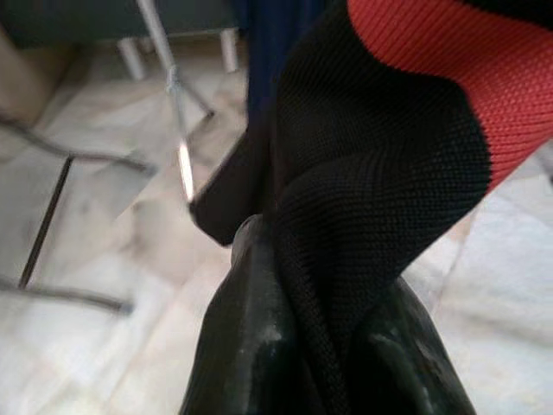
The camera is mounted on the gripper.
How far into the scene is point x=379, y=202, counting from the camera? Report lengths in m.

About 0.057 m

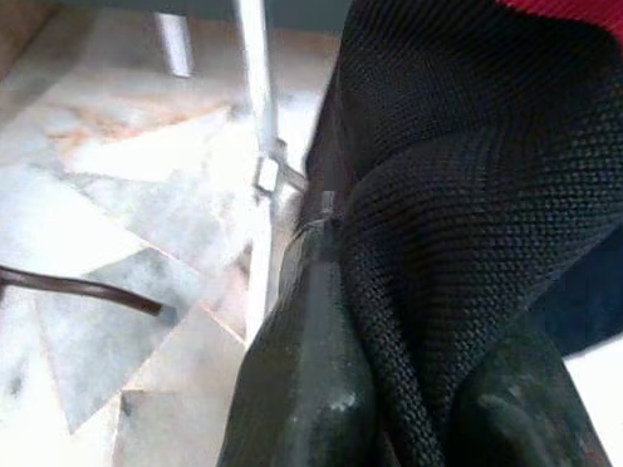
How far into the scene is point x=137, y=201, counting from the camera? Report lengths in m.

About 0.928 m

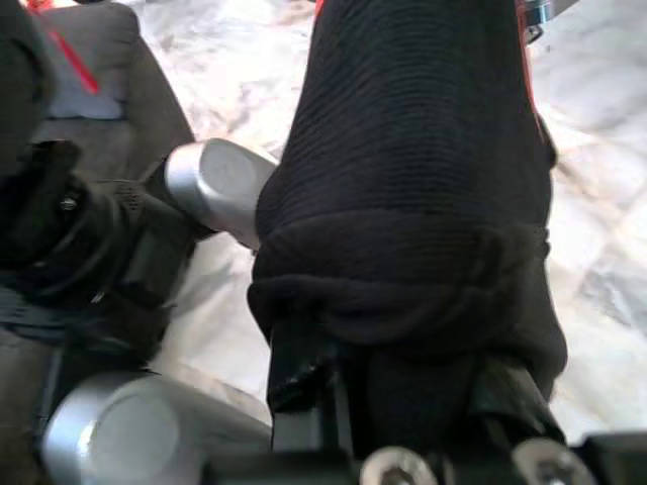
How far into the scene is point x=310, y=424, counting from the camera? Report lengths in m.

About 0.067 m

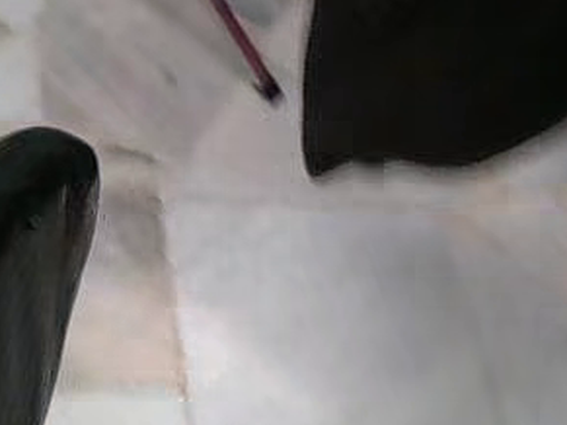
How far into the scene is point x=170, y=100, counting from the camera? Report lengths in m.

About 1.019 m

